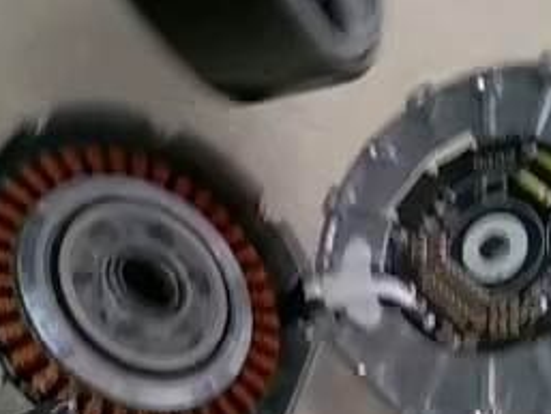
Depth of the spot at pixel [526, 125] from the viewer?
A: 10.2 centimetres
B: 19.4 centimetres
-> B
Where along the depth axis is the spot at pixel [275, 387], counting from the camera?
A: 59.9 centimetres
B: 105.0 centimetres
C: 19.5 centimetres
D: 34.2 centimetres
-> C
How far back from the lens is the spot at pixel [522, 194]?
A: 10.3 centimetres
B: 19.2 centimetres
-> B
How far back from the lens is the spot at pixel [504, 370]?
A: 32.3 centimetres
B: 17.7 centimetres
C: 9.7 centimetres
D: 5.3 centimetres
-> B
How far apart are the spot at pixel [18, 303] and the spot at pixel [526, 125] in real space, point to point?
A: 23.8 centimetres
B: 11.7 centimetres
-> B
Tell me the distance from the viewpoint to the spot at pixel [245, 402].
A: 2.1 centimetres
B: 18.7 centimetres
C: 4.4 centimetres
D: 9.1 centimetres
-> B
